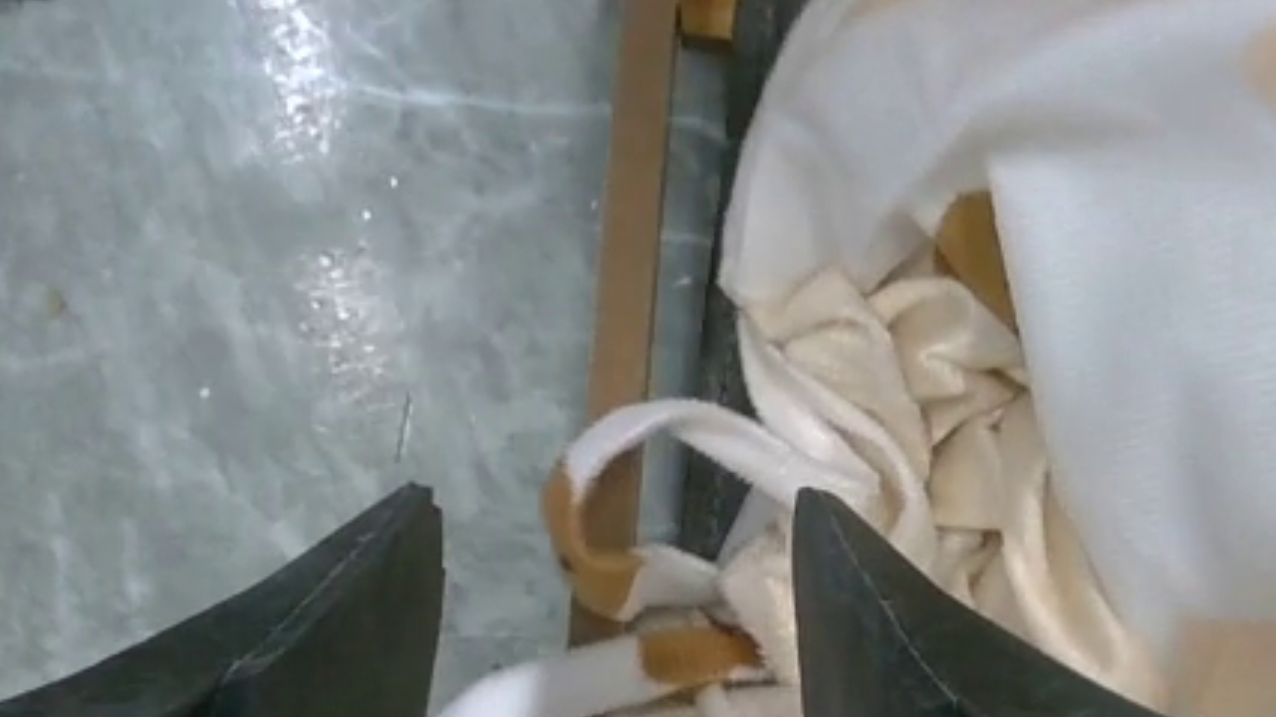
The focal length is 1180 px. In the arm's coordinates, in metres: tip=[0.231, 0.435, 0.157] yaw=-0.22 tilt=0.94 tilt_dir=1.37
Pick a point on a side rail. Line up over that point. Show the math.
Side rail: at (635, 171)
Spot straight below the gripper: (631, 504)
Error right in the image ≈ 0.000 m
Error up in the image ≈ 0.053 m
Image right, in the arm's axes = (cos(yaw), sin(yaw)) = (cos(-0.22), sin(-0.22)) = (0.976, -0.218)
Image up, in the arm's axes = (-sin(yaw), cos(yaw)) = (0.218, 0.976)
Move = error right × image right + error up × image up = 0.000 × (0.976, -0.218) + 0.053 × (0.218, 0.976) = (0.012, 0.052) m
Goal = tip + move = (0.231, 0.435) + (0.012, 0.052) = (0.243, 0.487) m
Length of the move = √(0.012² + 0.052²) = 0.053 m
Lined up before moving (within 0.02 m)? 0.053 ≥ 0.02, so no
